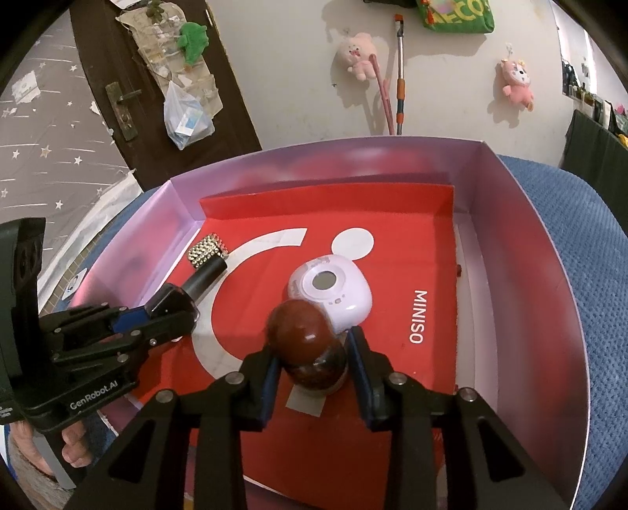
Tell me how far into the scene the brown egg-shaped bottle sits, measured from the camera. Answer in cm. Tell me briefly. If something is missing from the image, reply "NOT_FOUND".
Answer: 8.4 cm from the camera.
